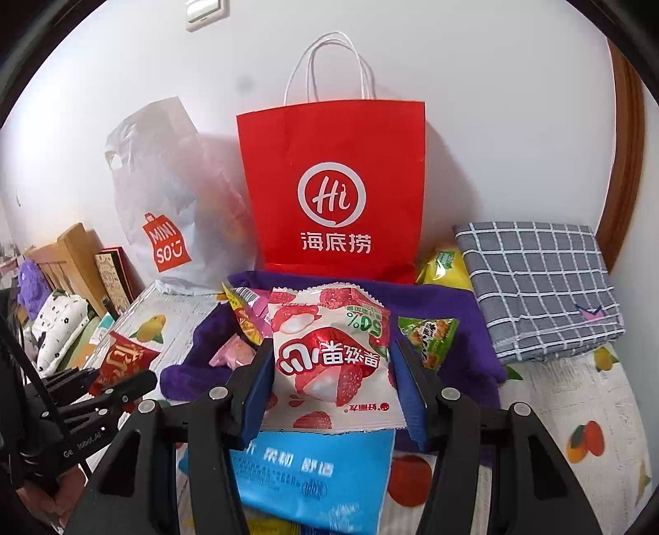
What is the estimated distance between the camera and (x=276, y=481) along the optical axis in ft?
0.42

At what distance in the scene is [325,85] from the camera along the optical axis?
0.971 feet

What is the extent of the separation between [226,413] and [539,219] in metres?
0.52

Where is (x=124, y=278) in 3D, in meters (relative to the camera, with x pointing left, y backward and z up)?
(0.648, -0.590, 0.006)

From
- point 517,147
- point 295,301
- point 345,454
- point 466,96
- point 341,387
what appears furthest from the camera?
point 517,147

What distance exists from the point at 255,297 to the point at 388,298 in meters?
0.17

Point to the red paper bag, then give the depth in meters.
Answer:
(334, 194), 0.292 meters

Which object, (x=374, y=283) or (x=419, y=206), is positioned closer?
(x=419, y=206)

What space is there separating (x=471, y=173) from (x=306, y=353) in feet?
1.27

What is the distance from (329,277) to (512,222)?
1.043 ft

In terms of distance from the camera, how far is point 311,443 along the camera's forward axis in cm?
15.2

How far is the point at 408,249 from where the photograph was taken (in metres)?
0.32

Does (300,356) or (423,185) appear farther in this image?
(423,185)

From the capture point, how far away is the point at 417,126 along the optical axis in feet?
0.76

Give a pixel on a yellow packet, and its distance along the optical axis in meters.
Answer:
(447, 268), 0.343 meters

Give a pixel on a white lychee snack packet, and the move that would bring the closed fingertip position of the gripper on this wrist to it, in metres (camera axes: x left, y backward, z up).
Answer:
(330, 358), offset (0.003, 0.029, 0.005)

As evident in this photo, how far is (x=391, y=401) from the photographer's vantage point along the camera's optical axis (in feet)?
0.31

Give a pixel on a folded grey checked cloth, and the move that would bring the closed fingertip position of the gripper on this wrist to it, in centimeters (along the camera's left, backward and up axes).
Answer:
[540,284], offset (-31.0, -16.5, 3.0)

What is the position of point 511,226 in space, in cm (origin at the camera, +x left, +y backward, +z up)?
(-29.2, -34.0, 8.9)

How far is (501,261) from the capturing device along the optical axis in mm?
322

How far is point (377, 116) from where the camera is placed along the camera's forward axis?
232mm
